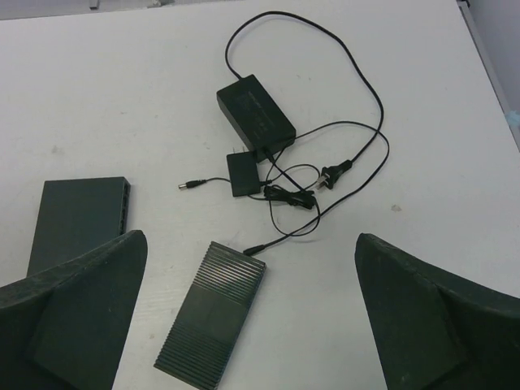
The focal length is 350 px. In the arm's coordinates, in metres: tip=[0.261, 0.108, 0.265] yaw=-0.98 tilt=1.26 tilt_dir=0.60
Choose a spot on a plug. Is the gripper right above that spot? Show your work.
Plug: at (331, 172)
Spot straight below the gripper: (260, 300)
Offset right in the image ~ 0.088 m
Offset up in the image ~ 0.148 m
Image right, in the arm's axes = (cos(yaw), sin(yaw)) = (cos(-0.98), sin(-0.98)) = (0.557, -0.830)
Image up, in the arm's axes = (-sin(yaw), cos(yaw)) = (0.830, 0.557)
Move = offset right * image right + offset up * image up = 0.088 * (0.557, -0.830) + 0.148 * (0.830, 0.557) = (0.172, 0.009) m
Goal = tip + move = (0.261, 0.108) + (0.172, 0.009) = (0.433, 0.117) m
Length of the move = sqrt(0.172**2 + 0.009**2) = 0.172 m
Lined up (within 0.02 m)? 0.172 >= 0.02, so no
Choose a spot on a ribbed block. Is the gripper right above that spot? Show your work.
Ribbed block: at (193, 357)
Spot straight below the gripper: (260, 300)
Offset right in the image ~ -0.066 m
Offset up in the image ~ -0.058 m
Image right, in the arm's axes = (cos(yaw), sin(yaw)) = (cos(-0.98), sin(-0.98)) = (0.557, -0.830)
Image up, in the arm's axes = (-sin(yaw), cos(yaw)) = (0.830, 0.557)
Move = offset right * image right + offset up * image up = -0.066 * (0.557, -0.830) + (-0.058) * (0.830, 0.557) = (-0.085, 0.022) m
Goal = tip + move = (0.261, 0.108) + (-0.085, 0.022) = (0.176, 0.130) m
Length of the move = sqrt((-0.085)**2 + 0.022**2) = 0.088 m
Lined up (within 0.02 m)? 0.088 >= 0.02, so no
